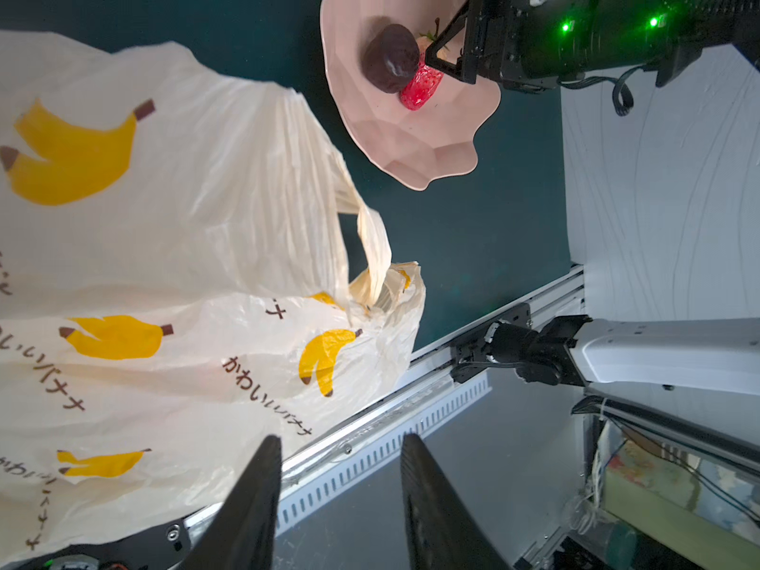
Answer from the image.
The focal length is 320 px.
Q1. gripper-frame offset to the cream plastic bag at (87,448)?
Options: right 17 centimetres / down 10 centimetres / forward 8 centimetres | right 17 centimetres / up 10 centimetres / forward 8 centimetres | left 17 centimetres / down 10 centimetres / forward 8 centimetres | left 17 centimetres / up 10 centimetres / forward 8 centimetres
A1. left 17 centimetres / down 10 centimetres / forward 8 centimetres

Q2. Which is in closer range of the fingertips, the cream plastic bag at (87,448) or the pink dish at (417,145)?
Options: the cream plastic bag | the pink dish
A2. the cream plastic bag

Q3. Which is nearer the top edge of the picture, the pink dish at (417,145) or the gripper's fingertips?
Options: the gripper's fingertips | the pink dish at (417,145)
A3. the pink dish at (417,145)

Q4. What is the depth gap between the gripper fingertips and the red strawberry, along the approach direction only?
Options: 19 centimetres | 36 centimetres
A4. 36 centimetres

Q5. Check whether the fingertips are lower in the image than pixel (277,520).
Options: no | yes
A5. no

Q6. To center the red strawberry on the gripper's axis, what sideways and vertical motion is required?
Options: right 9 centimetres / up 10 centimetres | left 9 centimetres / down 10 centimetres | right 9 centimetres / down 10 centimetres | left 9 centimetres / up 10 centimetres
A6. right 9 centimetres / up 10 centimetres

